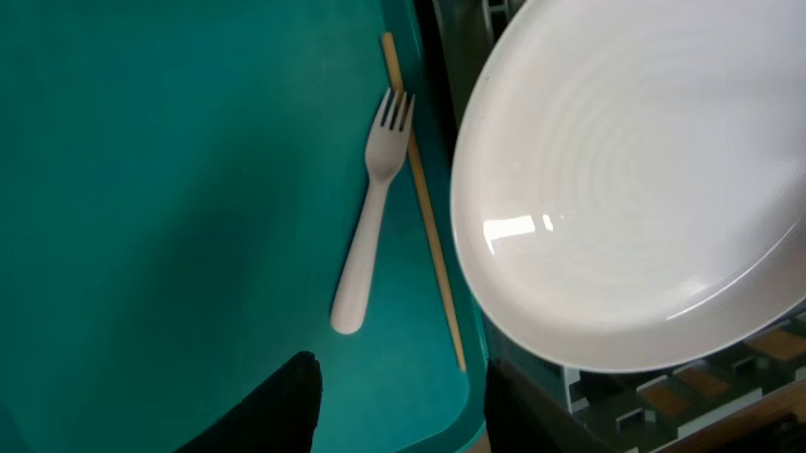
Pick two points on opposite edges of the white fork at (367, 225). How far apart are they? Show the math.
Actual size: about 15.5 cm
Opposite edges: (343, 333), (397, 99)
Size in the image = sqrt((397 - 343)^2 + (333 - 99)^2) = 240 px
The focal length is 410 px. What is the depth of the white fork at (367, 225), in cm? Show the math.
Distance from the camera = focal length * actual size / size in the image = 410 * 15.5 / 240 = 26.5 cm
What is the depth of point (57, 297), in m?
0.230
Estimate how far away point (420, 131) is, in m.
0.262
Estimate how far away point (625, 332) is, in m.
0.223
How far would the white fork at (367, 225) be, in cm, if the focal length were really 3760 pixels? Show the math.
Distance from the camera = focal length * actual size / size in the image = 3760 * 15.5 / 240 = 242.8 cm
